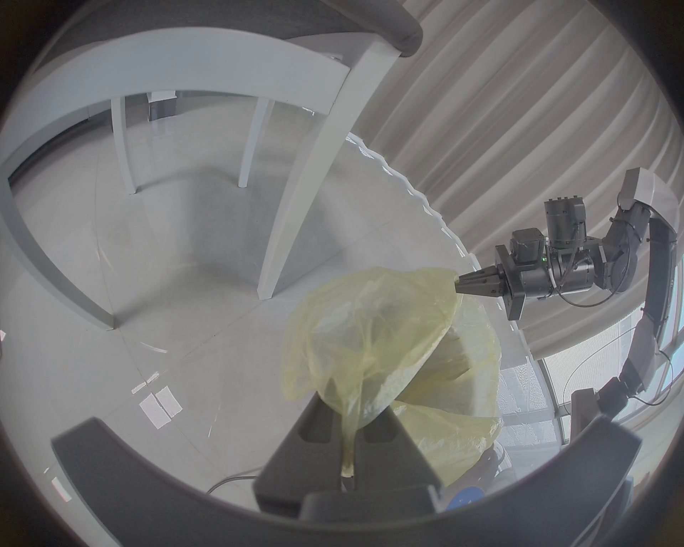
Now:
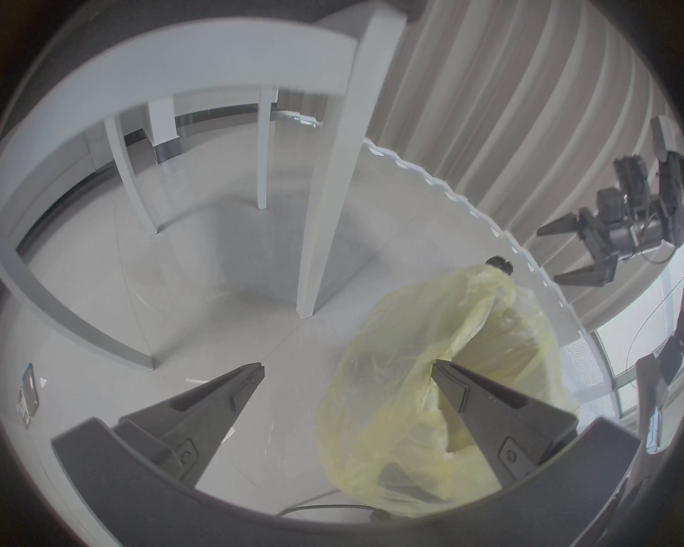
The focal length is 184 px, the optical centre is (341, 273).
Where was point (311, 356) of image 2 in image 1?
[264, 336]
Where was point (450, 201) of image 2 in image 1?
[425, 214]
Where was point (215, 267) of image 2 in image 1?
[185, 238]
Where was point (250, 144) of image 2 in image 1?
[244, 119]
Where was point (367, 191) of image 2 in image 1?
[347, 190]
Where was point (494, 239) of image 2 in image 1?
[458, 258]
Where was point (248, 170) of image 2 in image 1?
[237, 145]
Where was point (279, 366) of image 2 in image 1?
[232, 342]
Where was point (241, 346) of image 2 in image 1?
[199, 317]
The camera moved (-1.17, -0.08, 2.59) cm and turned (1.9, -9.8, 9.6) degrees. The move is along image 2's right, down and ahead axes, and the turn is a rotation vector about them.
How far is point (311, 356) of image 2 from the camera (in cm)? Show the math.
In image 1: (264, 336)
Lens distortion: small
With the camera's turn undone = (264, 336) rotated by (-1.9, 9.8, -9.6) degrees = (309, 349)
Shift in y = 349 − 356 = -7 px, too small to triangulate
Depth by eye ≈ 32.1 cm
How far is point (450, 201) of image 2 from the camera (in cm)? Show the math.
In image 1: (425, 214)
Lens distortion: too large to triangulate
Depth by eye ≈ 96.9 cm
